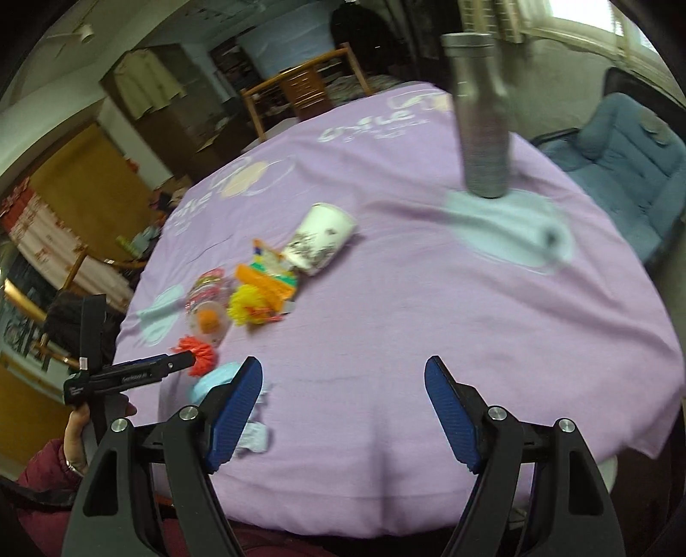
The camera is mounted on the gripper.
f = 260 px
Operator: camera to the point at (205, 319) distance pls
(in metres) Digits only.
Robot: 0.311
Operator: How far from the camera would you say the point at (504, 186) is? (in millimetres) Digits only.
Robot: 262
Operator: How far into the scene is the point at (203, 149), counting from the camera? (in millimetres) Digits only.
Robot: 1878
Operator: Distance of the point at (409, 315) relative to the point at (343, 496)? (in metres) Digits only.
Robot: 0.174
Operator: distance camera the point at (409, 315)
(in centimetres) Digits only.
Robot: 24.2
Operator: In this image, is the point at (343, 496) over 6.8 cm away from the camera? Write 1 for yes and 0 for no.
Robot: 1
